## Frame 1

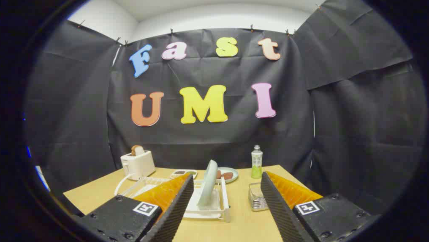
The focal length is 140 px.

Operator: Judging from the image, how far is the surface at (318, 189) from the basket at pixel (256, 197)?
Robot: Approximately 33.9 inches.
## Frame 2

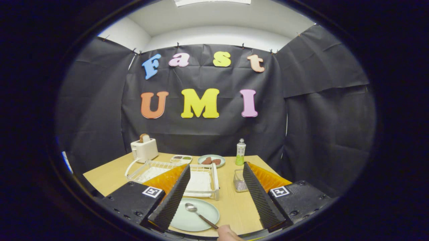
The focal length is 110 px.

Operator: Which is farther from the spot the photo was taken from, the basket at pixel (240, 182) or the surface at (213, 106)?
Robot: The surface at (213, 106).
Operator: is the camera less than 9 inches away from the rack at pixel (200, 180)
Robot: No.
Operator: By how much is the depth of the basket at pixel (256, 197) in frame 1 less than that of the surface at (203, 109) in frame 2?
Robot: 22.5 inches.
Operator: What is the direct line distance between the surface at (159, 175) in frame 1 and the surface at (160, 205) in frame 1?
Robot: Approximately 29.3 inches.
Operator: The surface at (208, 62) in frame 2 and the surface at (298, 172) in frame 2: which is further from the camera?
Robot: The surface at (208, 62) in frame 2.
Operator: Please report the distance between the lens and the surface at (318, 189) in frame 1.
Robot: Approximately 28.2 inches.
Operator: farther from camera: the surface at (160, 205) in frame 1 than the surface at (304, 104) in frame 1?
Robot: No.
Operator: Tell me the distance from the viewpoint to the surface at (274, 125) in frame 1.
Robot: Approximately 36.9 inches.
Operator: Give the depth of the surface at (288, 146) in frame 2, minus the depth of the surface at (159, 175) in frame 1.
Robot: 8.0 inches.
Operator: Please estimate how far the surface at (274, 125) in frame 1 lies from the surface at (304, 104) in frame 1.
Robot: Approximately 12.9 inches.
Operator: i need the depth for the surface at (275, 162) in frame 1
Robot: Approximately 36.2 inches.
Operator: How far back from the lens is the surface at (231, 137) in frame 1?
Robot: Approximately 37.0 inches.
